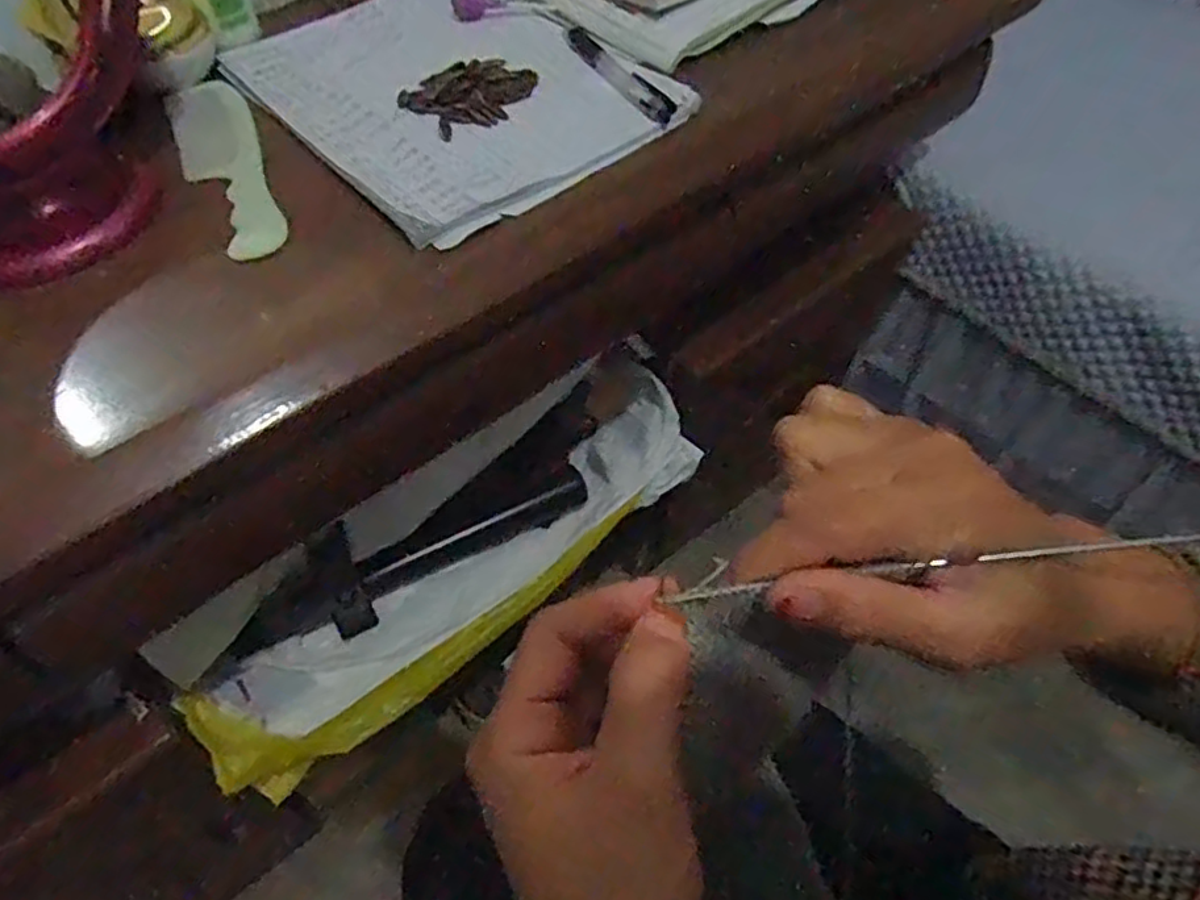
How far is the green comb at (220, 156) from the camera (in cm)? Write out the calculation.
Opposite edges: (199, 84), (257, 260)
Actual size ≈ 11.8 cm
Size in pixels = √((257 - 199)² + (260 - 84)²) = 185 px
Focal length ≈ 760 px
Distance = focal length × actual size / size in pixels = 760 × 11.8 / 185 = 48.5 cm
